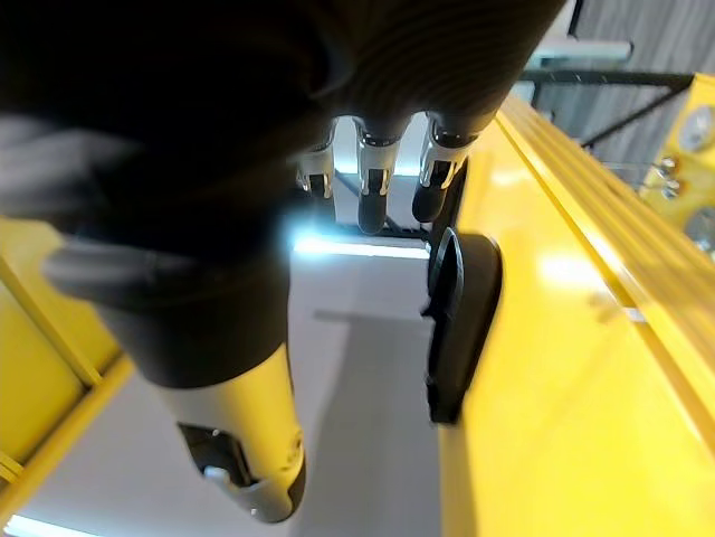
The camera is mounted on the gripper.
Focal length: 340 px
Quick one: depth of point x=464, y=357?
46.4cm.

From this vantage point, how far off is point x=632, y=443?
About 15.8cm.

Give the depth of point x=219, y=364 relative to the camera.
About 7.2cm from the camera.

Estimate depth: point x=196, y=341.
6.7cm from the camera.

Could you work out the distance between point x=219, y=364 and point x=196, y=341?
0.8cm

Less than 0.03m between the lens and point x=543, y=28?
no

